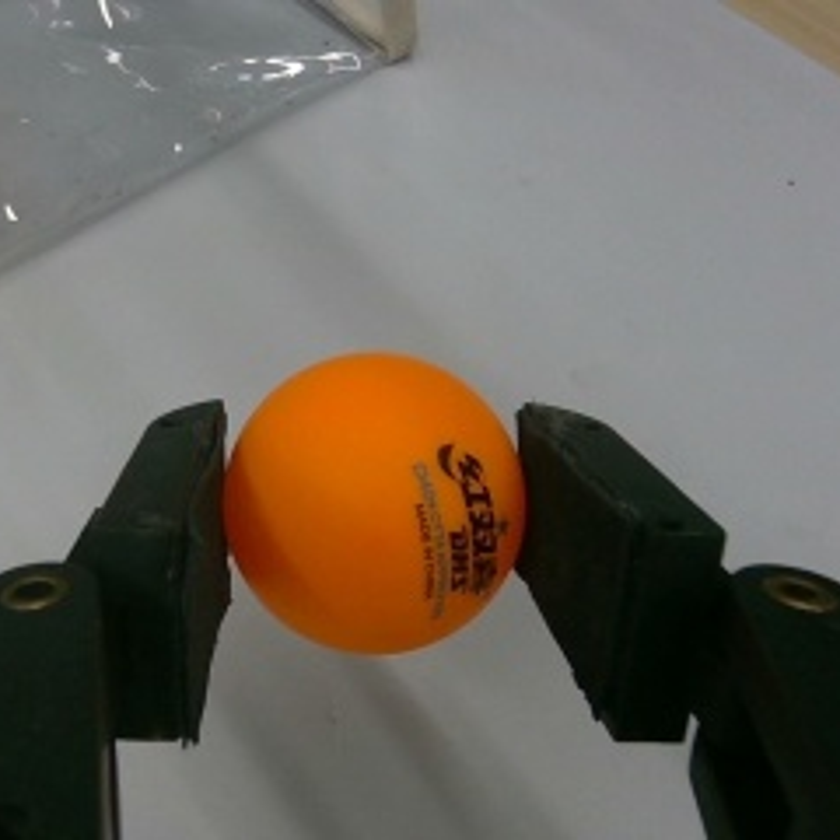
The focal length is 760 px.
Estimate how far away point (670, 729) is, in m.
0.074
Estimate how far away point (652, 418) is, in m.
0.174
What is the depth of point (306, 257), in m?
0.197
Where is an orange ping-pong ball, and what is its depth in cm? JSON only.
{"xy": [376, 502], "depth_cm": 7.4}
